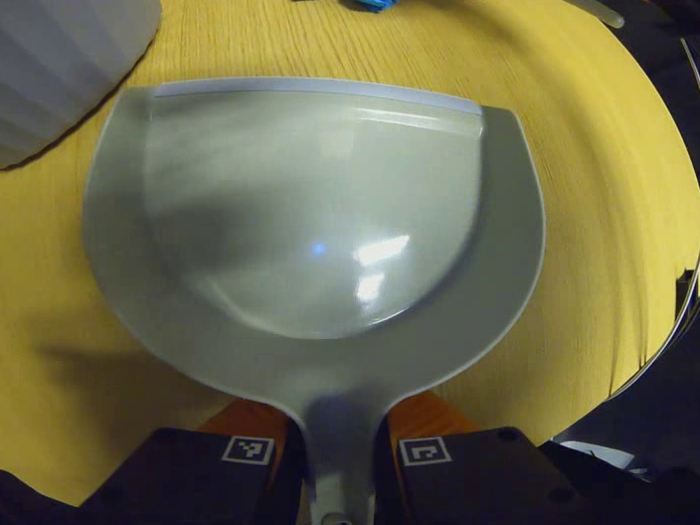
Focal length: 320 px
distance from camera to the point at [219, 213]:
0.13 m
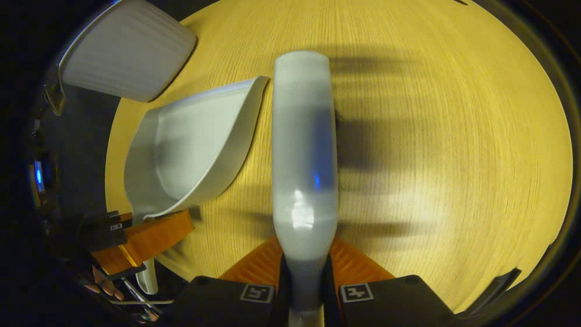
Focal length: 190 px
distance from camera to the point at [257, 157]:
0.16 m
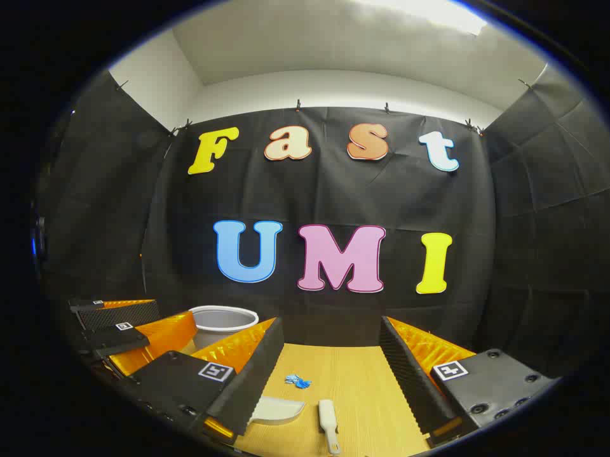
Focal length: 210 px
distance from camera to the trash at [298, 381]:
0.45 m
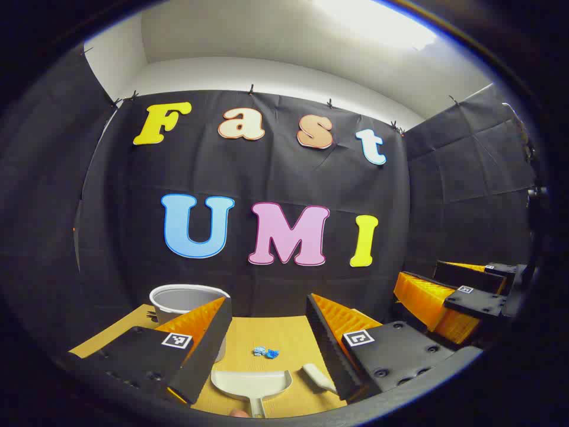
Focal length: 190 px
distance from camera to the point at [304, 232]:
0.69 m
